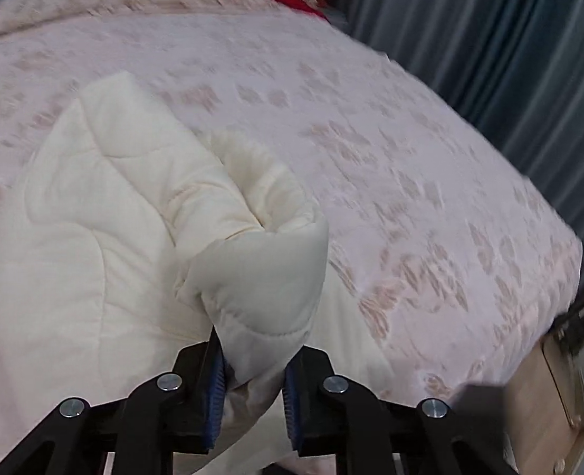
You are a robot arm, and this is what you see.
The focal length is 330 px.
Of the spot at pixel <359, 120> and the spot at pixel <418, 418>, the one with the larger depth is the spot at pixel <359, 120>.
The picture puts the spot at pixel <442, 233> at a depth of 47.1 cm.
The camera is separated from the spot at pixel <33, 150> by 37.8 cm.
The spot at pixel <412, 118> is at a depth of 74.3 cm.
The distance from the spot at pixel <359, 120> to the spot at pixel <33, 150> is 62.1 cm.
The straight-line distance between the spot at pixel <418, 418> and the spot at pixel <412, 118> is 80.7 cm.
